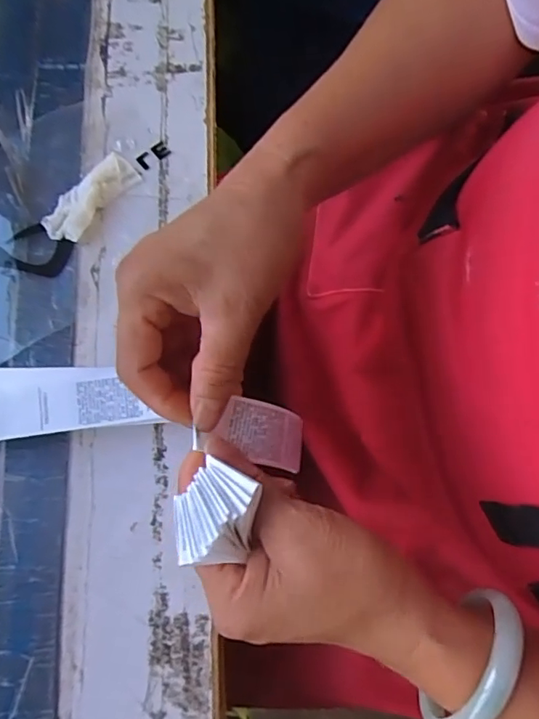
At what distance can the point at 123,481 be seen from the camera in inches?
13.01

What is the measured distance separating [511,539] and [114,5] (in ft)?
1.528

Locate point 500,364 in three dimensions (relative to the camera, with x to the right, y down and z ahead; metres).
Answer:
(0.116, 0.003, 0.267)

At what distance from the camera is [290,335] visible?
0.405 m

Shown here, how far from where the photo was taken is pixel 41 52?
0.400m

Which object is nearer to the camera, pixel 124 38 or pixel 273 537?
pixel 273 537

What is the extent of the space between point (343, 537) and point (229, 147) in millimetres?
881

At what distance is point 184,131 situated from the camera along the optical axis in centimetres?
38.8

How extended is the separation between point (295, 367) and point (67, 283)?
0.170m

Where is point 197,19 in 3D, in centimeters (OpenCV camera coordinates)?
(-5.6, -26.2, 40.9)

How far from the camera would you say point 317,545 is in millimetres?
227

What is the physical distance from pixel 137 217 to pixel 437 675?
0.322m

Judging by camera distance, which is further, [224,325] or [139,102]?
[139,102]

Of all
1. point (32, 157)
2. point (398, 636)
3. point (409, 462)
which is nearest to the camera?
point (398, 636)

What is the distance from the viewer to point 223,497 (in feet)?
0.749

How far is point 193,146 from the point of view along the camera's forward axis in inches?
15.19

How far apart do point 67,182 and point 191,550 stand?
0.276 metres

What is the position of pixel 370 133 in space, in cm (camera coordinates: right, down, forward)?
(5.3, -11.8, 27.7)

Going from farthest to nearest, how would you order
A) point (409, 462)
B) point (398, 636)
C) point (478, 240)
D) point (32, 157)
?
point (32, 157)
point (409, 462)
point (478, 240)
point (398, 636)

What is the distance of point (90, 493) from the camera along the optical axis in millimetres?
328

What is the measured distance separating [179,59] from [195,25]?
31 mm

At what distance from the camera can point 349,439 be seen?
367 millimetres

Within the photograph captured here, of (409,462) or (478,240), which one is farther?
(409,462)
